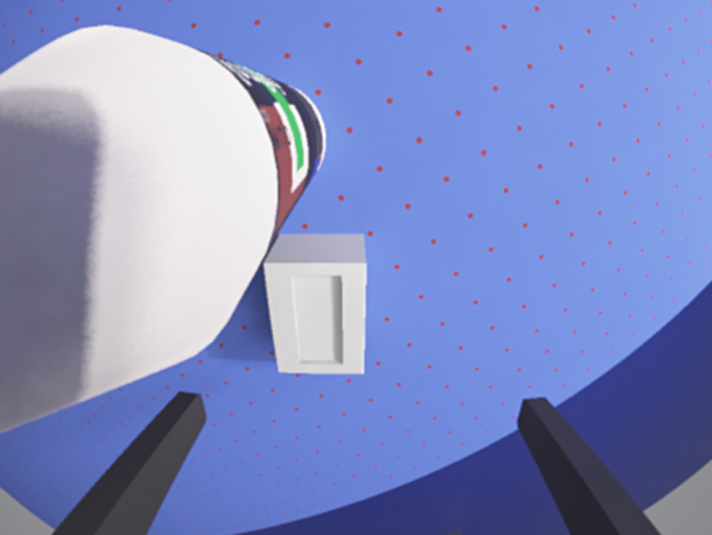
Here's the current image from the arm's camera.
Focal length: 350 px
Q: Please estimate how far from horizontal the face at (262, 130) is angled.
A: Around 89 deg.
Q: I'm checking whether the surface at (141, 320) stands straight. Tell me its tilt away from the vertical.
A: Around 26 deg.
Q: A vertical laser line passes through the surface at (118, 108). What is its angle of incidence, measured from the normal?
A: Around 64 deg.
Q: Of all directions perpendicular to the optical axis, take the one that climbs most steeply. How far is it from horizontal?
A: Around 25 deg.
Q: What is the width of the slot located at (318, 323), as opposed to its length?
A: Around 23mm.
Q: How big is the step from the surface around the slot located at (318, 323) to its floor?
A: Around 4mm.
